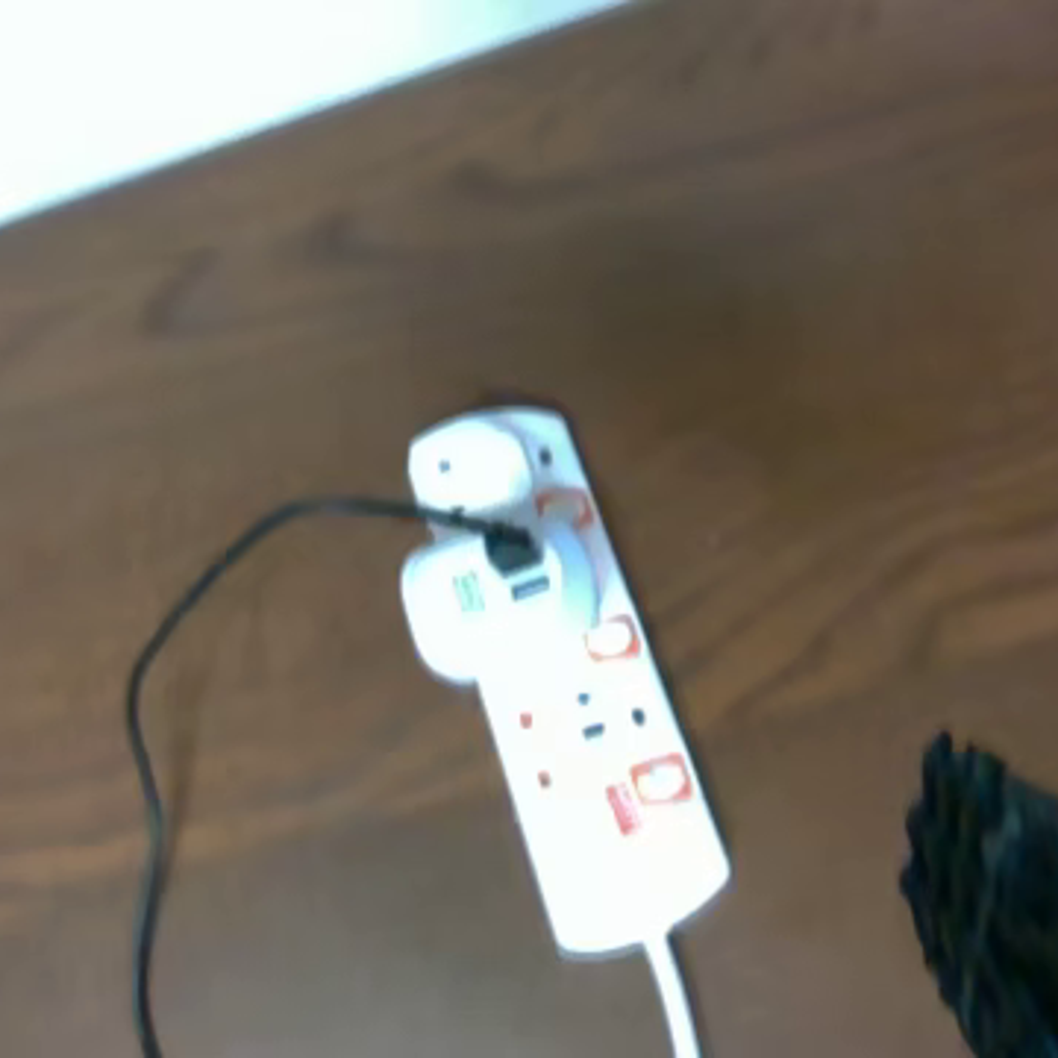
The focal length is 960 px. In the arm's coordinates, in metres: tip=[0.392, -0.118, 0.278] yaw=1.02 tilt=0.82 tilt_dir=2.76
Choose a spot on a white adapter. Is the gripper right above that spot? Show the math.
White adapter: pixel (521, 618)
Going straight down, the gripper lands at: (541, 896)
Gap right in the image ~ -0.001 m
Gap up in the image ~ 0.091 m
Image right, in the arm's axes = (cos(yaw), sin(yaw)) = (cos(1.02), sin(1.02)) = (0.523, 0.852)
Image up, in the arm's axes = (-sin(yaw), cos(yaw)) = (-0.852, 0.523)
Move = gap right * image right + gap up * image up = -0.001 * (0.523, 0.852) + 0.091 * (-0.852, 0.523) = (-0.078, 0.047) m
New position = tip + move = (0.392, -0.118) + (-0.078, 0.047) = (0.314, -0.071) m
Length of the move = sqrt((-0.078)**2 + 0.047**2) = 0.091 m
Lined up (within 0.02 m)? 0.091 >= 0.02, so no
